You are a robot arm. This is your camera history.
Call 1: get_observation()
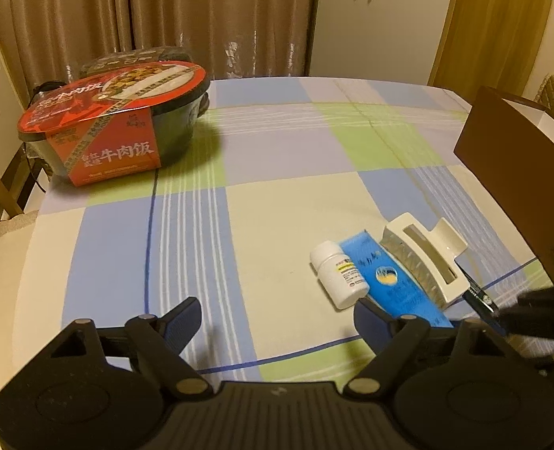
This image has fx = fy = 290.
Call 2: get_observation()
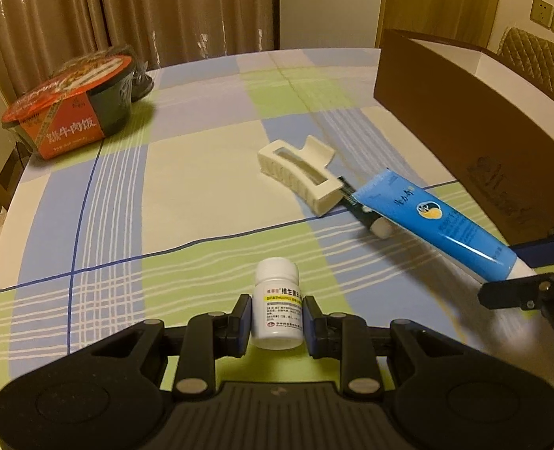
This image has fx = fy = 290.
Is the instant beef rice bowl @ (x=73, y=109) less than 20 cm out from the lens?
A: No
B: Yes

A: No

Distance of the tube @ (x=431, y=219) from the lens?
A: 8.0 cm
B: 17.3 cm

B: 17.3 cm

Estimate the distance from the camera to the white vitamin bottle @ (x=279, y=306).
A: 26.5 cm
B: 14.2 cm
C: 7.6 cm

B: 14.2 cm

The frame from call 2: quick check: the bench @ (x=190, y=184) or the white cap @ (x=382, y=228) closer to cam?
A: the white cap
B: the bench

A: the white cap

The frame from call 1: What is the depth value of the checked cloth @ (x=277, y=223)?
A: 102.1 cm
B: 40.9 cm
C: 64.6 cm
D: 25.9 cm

D: 25.9 cm

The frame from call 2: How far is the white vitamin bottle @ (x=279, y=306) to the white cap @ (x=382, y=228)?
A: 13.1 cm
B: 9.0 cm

A: 13.1 cm

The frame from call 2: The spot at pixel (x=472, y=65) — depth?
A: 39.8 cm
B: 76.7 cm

A: 39.8 cm

